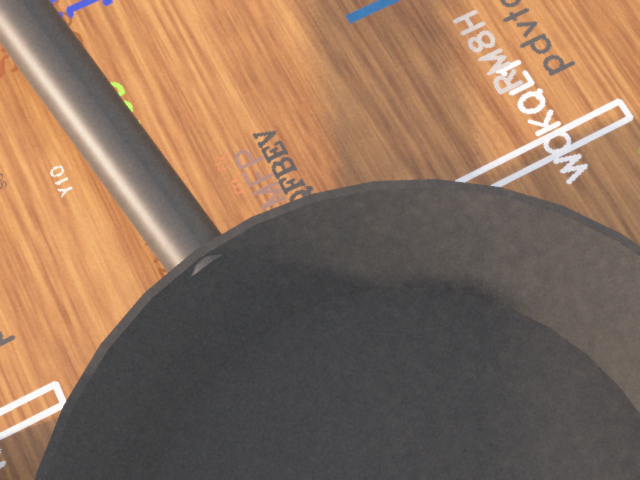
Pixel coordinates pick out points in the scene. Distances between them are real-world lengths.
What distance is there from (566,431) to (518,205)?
8.3 cm

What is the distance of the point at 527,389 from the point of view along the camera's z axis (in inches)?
12.11

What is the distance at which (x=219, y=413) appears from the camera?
12.00 inches

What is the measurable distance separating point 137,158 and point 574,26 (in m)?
0.187

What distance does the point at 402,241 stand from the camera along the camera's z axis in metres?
0.302

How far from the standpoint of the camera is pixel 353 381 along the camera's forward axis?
0.308 metres

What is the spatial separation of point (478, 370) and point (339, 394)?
1.97 inches

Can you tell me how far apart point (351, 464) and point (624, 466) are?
9.4 cm

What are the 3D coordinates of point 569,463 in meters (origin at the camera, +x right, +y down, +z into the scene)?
(0.086, 0.077, 0.300)

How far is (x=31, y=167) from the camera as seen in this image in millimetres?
335

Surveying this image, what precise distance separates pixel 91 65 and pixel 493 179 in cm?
15.3

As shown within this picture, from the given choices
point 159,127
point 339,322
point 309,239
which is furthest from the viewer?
point 159,127

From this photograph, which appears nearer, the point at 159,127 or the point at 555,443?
the point at 555,443

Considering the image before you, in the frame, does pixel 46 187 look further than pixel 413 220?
Yes

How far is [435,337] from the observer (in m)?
0.313

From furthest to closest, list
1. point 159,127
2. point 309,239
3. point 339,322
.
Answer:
point 159,127
point 339,322
point 309,239

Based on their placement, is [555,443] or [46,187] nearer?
[555,443]

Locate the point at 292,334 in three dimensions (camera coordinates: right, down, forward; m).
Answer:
(-0.010, 0.034, 0.313)

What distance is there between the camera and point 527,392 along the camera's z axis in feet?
1.008

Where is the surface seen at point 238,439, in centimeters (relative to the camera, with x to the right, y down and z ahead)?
(-2.8, 6.9, 30.2)

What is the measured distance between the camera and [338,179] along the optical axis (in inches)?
13.16

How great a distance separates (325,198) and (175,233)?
0.163 feet

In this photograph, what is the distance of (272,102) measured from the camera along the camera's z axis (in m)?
0.344
